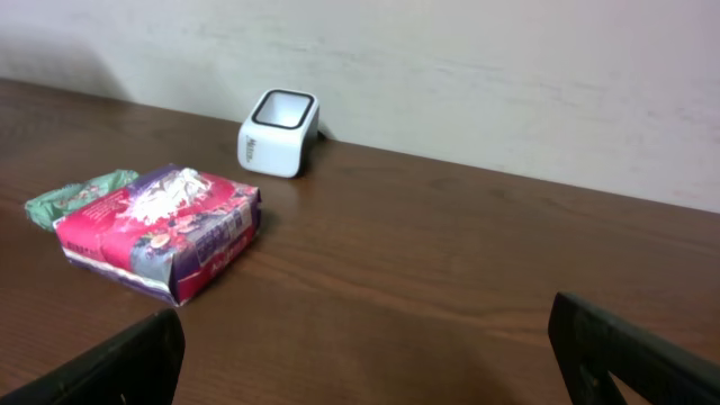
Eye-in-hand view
In 3D, how far are the fingertips from the mint-green packet @ (48, 207)? Reply in plain English.
=> Looks like 38.0 cm.
